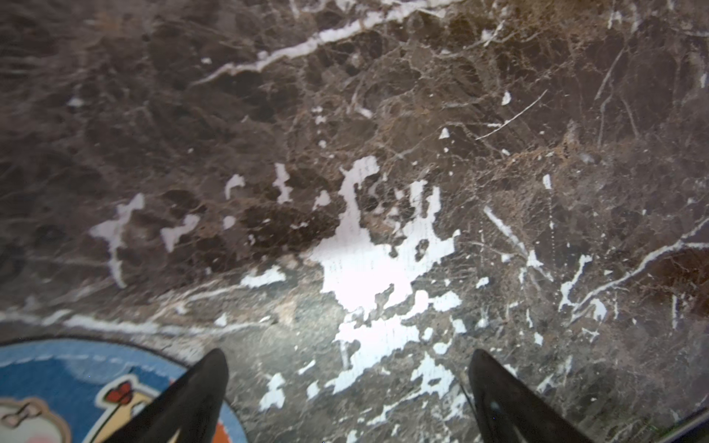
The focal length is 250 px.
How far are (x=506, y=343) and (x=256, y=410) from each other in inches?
7.42

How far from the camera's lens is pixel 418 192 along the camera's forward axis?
15.9cm

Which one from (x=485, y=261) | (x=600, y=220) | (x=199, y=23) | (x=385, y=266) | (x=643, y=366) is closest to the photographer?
(x=199, y=23)

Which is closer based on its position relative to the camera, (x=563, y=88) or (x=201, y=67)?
(x=201, y=67)

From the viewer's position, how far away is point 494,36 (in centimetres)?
15.8

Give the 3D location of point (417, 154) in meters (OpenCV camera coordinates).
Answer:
(0.043, -0.039, 0.155)

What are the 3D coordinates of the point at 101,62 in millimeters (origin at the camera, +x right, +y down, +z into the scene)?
(-108, -65, 109)

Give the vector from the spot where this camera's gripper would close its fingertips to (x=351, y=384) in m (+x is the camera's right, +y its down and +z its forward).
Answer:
(0.002, 0.051, 0.069)

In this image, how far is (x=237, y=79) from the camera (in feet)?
0.406

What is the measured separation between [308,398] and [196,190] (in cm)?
13.4

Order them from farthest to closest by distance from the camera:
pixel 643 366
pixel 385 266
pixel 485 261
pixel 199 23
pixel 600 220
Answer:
pixel 643 366, pixel 600 220, pixel 485 261, pixel 385 266, pixel 199 23

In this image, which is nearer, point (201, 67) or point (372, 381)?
point (201, 67)

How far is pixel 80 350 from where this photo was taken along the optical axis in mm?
120

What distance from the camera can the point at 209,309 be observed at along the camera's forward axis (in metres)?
0.135

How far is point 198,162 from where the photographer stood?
12.4 centimetres

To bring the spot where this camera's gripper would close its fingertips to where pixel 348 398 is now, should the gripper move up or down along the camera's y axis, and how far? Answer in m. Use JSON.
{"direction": "down", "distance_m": 0.060}

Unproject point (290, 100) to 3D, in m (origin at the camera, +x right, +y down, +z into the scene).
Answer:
(-0.031, -0.059, 0.131)

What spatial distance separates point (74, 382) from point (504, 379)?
0.622 ft

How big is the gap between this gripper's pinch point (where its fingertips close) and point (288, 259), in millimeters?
65

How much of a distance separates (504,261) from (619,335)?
169 mm

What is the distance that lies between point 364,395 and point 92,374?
0.150 m

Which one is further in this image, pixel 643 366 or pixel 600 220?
pixel 643 366

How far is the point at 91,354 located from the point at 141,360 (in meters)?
0.021

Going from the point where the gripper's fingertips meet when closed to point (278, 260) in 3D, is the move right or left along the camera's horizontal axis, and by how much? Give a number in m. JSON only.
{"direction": "left", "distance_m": 0.040}

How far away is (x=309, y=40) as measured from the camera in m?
0.130

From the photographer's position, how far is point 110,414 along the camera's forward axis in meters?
0.128

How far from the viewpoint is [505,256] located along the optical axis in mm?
186
